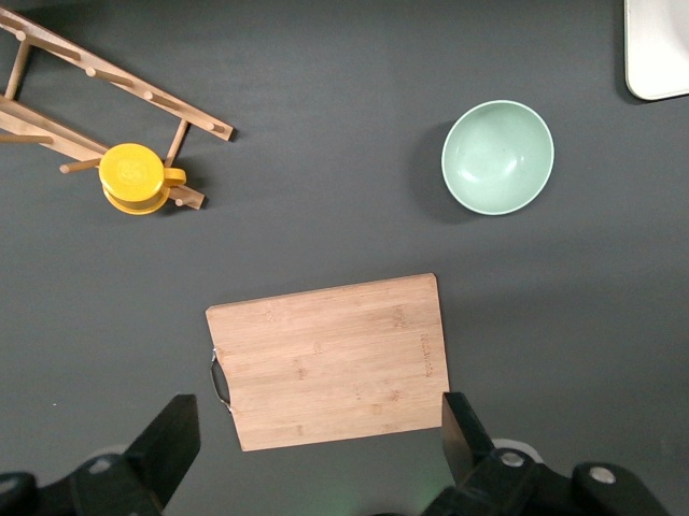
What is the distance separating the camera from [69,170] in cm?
45.0

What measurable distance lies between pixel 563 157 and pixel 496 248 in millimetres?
147

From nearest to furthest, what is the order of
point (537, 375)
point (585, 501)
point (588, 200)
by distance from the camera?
point (585, 501) < point (588, 200) < point (537, 375)

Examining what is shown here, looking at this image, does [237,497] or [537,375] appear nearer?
[537,375]

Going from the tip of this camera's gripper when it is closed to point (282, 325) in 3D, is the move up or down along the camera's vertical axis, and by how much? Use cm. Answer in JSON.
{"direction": "down", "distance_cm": 2.8}

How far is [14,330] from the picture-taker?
0.625 m

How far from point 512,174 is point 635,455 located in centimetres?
49.0

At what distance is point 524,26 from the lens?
51.6 cm

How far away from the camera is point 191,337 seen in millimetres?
622

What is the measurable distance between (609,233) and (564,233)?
0.204 ft

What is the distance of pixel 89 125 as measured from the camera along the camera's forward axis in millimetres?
553

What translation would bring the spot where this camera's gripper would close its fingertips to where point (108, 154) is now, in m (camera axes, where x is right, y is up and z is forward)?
(-0.254, 0.182, 0.293)

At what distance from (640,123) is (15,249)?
87.7 cm

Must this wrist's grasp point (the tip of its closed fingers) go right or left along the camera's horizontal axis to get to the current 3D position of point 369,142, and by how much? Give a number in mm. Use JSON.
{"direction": "right", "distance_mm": 39}

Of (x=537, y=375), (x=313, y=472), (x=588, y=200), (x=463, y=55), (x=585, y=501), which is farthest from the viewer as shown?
(x=313, y=472)

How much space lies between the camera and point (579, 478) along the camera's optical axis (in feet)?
0.317

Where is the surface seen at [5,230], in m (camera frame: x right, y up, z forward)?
(-0.488, 0.046, 0.591)

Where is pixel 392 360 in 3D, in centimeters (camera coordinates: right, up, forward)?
(6.5, -14.3, 60.8)

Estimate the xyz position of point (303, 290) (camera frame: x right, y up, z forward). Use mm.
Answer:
(-64, -41, 601)

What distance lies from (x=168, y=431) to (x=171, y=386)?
0.577 meters

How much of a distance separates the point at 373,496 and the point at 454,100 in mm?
616

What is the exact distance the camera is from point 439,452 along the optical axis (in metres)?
0.655

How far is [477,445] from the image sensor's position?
115 mm

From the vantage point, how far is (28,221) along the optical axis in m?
0.587

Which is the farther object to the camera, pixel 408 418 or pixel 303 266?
pixel 408 418

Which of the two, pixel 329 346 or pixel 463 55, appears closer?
pixel 463 55

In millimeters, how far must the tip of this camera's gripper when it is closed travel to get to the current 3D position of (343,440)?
537
